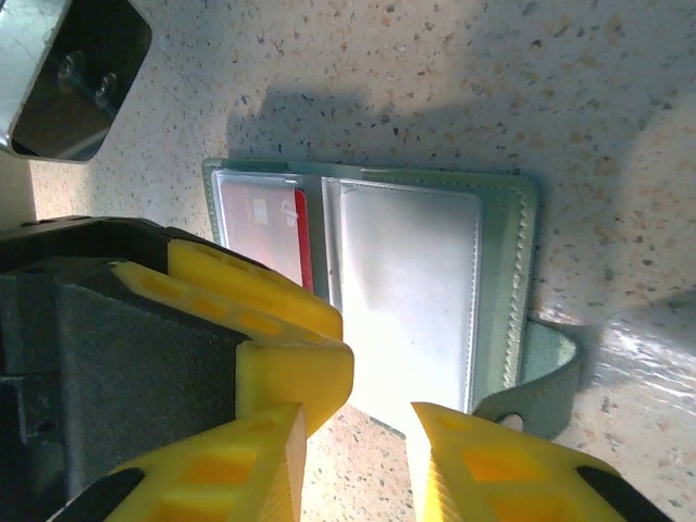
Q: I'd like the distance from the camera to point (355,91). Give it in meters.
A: It's roughly 0.143 m from the lens.
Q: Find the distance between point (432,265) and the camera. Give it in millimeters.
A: Close to 133 mm.
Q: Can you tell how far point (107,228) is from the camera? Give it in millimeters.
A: Close to 132 mm.
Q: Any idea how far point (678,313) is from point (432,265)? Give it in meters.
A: I get 0.063 m.
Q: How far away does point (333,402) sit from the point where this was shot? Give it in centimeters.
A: It's about 10.6 cm away.
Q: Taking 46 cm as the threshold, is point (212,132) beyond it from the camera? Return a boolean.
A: false
